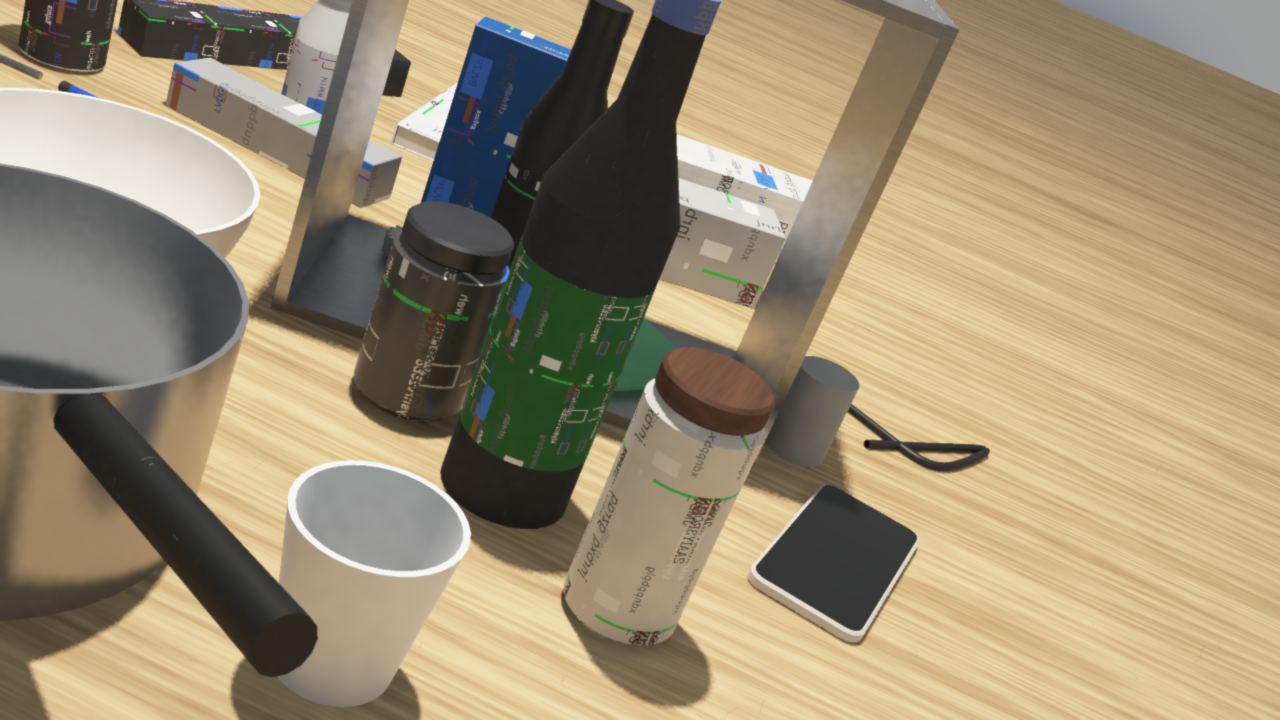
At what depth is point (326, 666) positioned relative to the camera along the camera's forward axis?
0.554 metres

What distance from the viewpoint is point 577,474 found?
2.431 ft

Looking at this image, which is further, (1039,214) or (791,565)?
(1039,214)

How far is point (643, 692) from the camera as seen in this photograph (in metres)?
0.650

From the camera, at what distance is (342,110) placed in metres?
0.805

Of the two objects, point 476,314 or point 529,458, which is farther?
point 476,314

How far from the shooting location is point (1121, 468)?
1.129 metres

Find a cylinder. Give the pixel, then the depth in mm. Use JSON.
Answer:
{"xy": [812, 412], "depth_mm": 902}

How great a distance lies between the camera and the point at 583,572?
66.9 centimetres

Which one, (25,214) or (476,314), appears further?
(476,314)

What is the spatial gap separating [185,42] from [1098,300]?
1044 mm

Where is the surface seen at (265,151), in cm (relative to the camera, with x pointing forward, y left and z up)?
(104.9, 29.7, 16.5)

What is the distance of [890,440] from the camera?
39.38 inches

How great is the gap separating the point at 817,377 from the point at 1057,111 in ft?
6.534

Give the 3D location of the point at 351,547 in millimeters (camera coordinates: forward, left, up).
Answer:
(599, 131, -85)

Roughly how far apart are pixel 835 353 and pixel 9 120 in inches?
25.62

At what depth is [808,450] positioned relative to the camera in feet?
3.002

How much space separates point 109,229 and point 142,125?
21.8cm

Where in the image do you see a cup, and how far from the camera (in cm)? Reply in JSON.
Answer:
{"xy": [354, 594], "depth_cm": 53.0}
